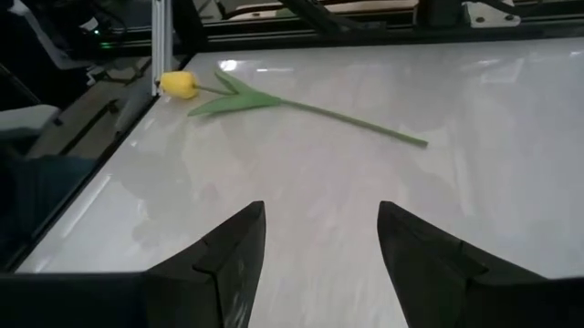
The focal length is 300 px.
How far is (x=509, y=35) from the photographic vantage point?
13.65 inches

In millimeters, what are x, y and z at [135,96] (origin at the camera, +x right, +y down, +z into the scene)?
(-237, -104, 434)

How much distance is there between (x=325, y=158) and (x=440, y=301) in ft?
0.715

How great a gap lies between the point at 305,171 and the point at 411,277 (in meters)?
0.199

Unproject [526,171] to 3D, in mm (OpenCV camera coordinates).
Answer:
(184, 4, 233)

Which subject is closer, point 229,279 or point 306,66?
point 229,279

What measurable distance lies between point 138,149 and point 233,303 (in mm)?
327

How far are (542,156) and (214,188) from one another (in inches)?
11.17

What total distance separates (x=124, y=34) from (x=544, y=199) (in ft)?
2.177

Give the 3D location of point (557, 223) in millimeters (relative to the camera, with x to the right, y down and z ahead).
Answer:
(181, 39, 202)

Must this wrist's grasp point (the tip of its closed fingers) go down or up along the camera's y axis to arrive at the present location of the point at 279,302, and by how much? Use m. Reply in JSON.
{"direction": "down", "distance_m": 0.075}

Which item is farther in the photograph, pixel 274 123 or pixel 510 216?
pixel 274 123

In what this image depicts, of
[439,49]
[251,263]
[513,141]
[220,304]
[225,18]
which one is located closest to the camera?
[220,304]

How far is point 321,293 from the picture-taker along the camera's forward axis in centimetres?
20.1

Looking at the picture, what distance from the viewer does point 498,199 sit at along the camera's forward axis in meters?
0.222

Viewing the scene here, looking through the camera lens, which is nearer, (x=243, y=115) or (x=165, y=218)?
(x=165, y=218)

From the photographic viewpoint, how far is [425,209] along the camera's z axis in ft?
0.750

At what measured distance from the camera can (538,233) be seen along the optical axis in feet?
0.658

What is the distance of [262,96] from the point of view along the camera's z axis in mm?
356

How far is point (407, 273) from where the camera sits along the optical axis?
83mm

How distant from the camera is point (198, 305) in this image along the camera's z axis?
0.051 metres

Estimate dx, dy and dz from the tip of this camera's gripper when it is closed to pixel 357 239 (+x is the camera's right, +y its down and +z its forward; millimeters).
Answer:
(36, 36, 114)

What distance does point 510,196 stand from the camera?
22.2 cm

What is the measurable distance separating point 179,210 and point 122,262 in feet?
0.202

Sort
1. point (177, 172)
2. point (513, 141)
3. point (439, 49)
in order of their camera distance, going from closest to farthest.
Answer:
point (513, 141), point (177, 172), point (439, 49)

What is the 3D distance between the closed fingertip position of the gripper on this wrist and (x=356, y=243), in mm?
123

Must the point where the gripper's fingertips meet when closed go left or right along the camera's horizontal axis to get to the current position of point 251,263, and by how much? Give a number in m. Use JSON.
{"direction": "left", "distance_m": 0.023}
